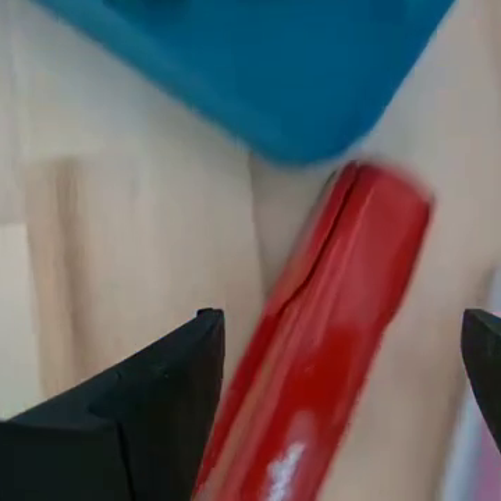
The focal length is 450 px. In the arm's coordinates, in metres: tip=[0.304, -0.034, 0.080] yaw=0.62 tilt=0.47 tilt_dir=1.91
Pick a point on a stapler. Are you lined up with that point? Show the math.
Stapler: pixel (319, 327)
Spot straight below the gripper: (323, 326)
Offset right in the picture: about -0.001 m
Offset up in the picture: about 0.000 m
Picture right, in the arm's axes = (cos(yaw), sin(yaw)) = (cos(0.62), sin(0.62)) = (0.814, 0.581)
Picture up, in the arm's axes = (-sin(yaw), cos(yaw)) = (-0.581, 0.814)
Move = offset right * picture right + offset up * picture up = -0.001 * (0.814, 0.581) + 0.000 * (-0.581, 0.814) = (-0.001, -0.001) m
New position = tip + move = (0.304, -0.034) + (-0.001, -0.001) = (0.303, -0.035) m
Distance to move = sqrt((-0.001)^2 + (-0.001)^2) = 0.001 m
Lined up (within 0.02 m)? 0.001 < 0.02, so yes
